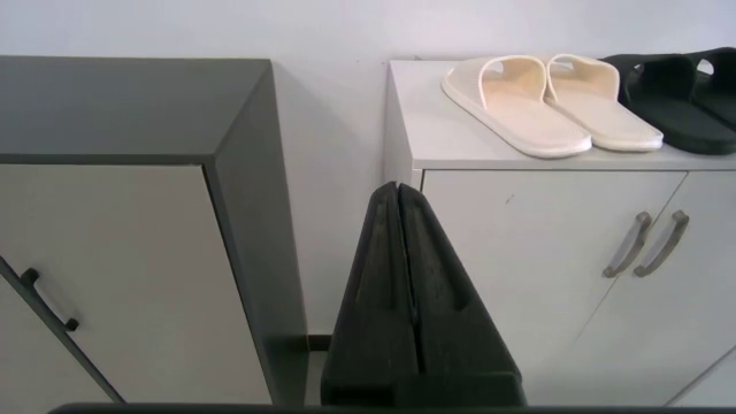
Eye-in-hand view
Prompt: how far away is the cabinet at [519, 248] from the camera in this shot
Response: about 0.360 metres

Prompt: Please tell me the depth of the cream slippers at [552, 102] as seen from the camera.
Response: about 0.353 metres

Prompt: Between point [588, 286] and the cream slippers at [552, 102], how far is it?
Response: about 0.201 metres

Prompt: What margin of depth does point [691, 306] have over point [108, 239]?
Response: about 0.086 metres

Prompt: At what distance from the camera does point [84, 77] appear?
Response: about 0.417 metres

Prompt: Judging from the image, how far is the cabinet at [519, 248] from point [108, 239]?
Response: about 0.387 metres

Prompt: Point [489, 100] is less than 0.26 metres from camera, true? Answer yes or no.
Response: no

